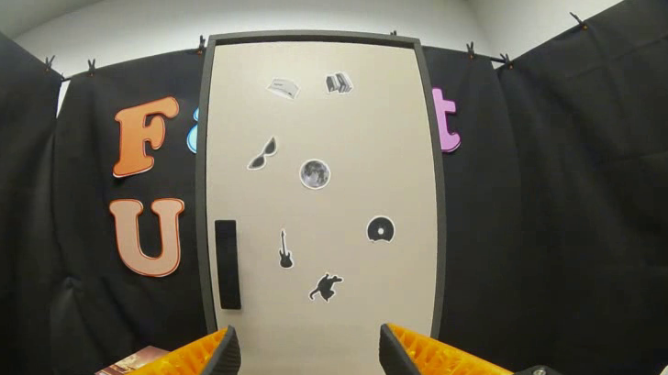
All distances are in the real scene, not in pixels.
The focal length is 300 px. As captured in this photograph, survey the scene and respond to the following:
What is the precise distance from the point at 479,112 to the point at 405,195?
92.2 centimetres

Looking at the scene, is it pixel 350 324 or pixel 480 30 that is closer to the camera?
pixel 350 324

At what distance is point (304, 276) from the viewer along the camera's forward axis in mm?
404

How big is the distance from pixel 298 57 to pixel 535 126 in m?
0.95

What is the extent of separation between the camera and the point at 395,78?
0.45 m

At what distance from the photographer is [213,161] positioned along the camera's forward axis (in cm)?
41.0

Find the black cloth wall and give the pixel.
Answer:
(585, 213)

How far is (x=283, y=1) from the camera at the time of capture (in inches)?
48.70

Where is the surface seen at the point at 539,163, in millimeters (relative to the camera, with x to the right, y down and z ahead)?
(753, -113, 915)

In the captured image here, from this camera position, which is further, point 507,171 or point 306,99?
point 507,171

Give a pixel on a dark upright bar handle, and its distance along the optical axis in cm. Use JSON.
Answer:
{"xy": [228, 265], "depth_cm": 38.2}

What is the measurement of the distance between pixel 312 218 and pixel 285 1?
1425mm

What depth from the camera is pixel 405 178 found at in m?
0.43

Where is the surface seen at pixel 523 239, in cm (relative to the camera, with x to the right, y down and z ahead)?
(71.4, 20.8, 94.9)

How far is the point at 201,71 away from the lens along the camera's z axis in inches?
38.55

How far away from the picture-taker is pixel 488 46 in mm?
1371

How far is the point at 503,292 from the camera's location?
973 mm

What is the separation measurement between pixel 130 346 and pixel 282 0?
6.357 feet
